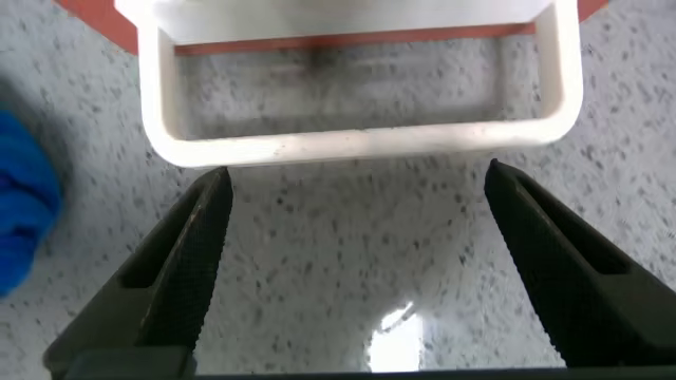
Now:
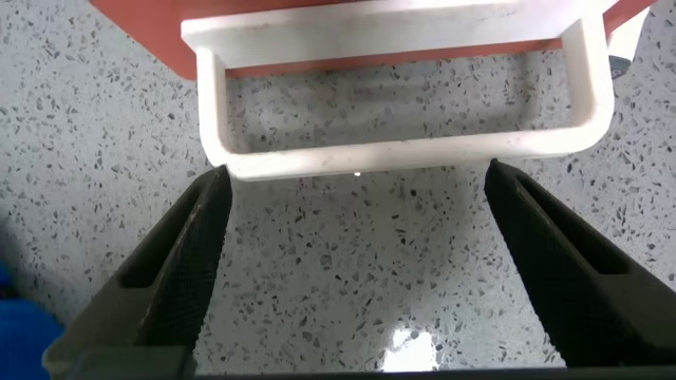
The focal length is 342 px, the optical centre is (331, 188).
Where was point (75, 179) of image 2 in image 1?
out of view
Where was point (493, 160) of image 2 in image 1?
on the gripper
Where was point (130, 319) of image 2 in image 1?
on the gripper
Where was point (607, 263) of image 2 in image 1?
on the gripper
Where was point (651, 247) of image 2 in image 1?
[606, 27]
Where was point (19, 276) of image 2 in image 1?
out of view
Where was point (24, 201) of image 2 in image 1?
out of view
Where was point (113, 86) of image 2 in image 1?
out of view
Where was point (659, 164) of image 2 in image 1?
out of view
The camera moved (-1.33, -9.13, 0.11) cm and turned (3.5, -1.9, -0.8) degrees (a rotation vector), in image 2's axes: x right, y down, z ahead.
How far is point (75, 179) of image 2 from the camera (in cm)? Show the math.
Match in image 1: out of view, so can't triangulate
Estimated depth ~ 17.0 cm
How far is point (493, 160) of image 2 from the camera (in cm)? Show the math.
Match in image 1: it moves with the camera, so can't triangulate
Estimated depth ~ 11.7 cm
